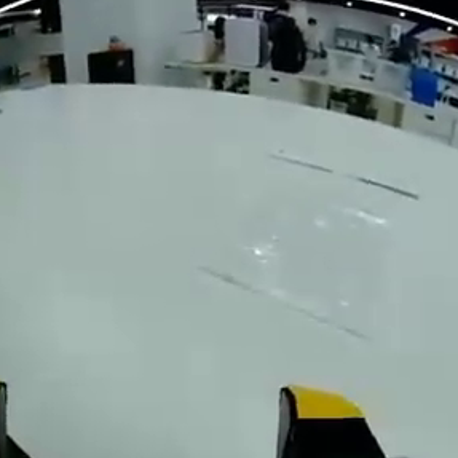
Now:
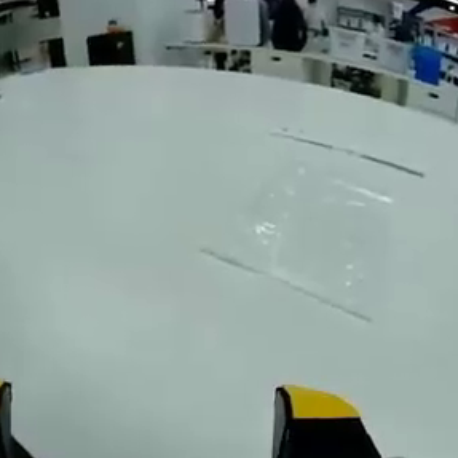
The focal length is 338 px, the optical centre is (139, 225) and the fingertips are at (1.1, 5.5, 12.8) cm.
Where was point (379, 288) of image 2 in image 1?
[375, 307]
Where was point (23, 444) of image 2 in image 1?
[18, 444]
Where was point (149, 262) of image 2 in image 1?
[149, 279]
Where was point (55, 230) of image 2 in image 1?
[57, 244]
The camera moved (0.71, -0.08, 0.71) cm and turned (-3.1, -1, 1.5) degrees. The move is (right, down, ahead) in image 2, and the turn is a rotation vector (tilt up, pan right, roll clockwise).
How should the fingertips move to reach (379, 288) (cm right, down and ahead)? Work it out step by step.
Same point in image 1: (375, 307)
Lens distortion: too large to triangulate
Depth by eye ~ 23.7 cm
Right of the camera ~ 20.9 cm
Down from the camera ~ 5.5 cm
Offset = (right, down, depth) - fingertips = (20.9, 5.5, 23.7) - (1.1, 5.5, 12.8) = (19.8, 0.0, 10.9) cm
Between the fingers? no
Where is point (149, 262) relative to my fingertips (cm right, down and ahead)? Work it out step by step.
Same point in image 1: (149, 279)
Lens distortion: small
With the camera's turn undone = (149, 279) rotated by (3.1, 1, -1.5) degrees = (156, 260)
Parallax in x = 156 - 149 = 7 px, too small to triangulate
Depth by eye ~ 29.9 cm
Right of the camera = (x - centre x) * depth / focal length = (149 - 139) * 29.9 / 338 = 0.9 cm
Down from the camera = (y - centre y) * depth / focal length = (262 - 225) * 29.9 / 338 = 3.3 cm
Offset = (right, down, depth) - fingertips = (0.9, 3.3, 29.9) - (1.1, 5.5, 12.8) = (-0.2, -2.2, 17.1) cm
Between the fingers? no
